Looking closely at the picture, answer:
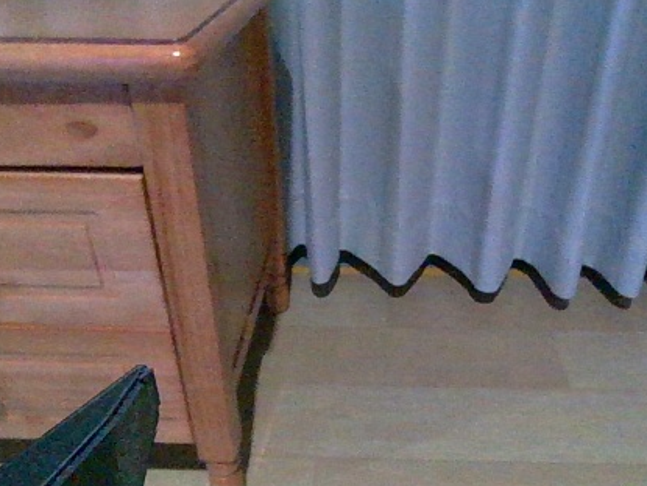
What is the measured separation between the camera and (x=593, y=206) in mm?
942

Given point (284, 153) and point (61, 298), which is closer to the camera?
point (61, 298)

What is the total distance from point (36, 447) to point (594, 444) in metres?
0.81

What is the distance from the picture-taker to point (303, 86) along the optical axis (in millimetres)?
861

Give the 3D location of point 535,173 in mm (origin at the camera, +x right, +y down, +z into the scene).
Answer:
(325, -106, 932)

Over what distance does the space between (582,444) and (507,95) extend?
0.47m

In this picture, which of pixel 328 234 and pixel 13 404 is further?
pixel 328 234

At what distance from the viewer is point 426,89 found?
2.814 ft

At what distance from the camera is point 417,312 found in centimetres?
101.4

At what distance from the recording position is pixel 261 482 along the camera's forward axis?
0.73 meters

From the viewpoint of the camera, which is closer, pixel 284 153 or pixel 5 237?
pixel 5 237

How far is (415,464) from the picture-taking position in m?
0.74

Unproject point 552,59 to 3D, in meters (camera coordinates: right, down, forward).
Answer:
(0.314, -0.252, 0.833)

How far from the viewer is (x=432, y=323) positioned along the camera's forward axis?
987 millimetres

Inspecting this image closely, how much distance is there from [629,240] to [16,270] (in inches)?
32.40

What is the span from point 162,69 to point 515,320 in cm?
74.4

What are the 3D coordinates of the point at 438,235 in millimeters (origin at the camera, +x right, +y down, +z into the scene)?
(188, -11, 1000)

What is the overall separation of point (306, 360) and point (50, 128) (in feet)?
1.78

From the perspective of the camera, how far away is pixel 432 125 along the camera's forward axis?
35.02 inches

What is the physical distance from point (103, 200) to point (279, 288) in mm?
497

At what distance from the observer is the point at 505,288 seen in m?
1.07
